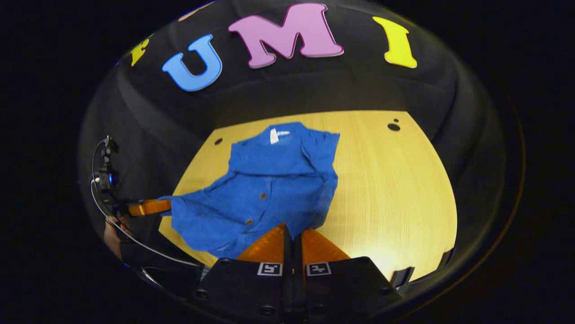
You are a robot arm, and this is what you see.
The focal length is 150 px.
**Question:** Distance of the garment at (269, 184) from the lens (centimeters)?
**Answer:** 41.5

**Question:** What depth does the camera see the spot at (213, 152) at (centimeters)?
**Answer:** 67.3

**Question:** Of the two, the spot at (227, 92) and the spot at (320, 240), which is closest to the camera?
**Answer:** spot at (320, 240)

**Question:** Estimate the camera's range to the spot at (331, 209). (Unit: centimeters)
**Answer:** 32.8

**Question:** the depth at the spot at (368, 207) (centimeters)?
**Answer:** 29.9

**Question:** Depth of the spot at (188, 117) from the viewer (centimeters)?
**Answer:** 71.8

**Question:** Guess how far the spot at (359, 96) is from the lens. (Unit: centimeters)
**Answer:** 49.6

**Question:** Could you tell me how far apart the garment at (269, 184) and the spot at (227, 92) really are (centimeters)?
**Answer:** 53.1

